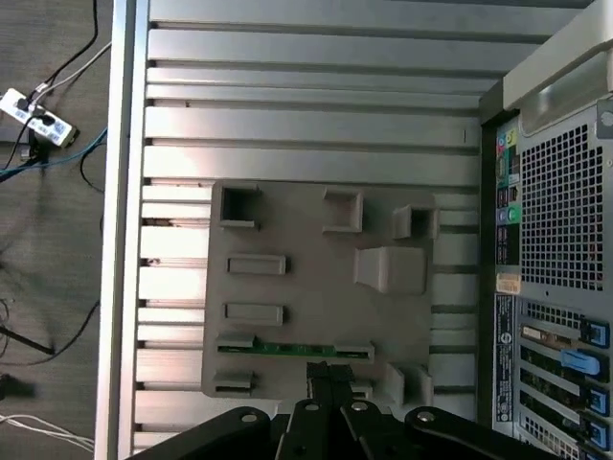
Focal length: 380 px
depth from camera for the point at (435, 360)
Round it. approximately 0.37 meters
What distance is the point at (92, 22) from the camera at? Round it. approximately 1.21 meters
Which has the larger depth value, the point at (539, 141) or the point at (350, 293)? the point at (350, 293)
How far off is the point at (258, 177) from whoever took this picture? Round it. approximately 0.37 meters
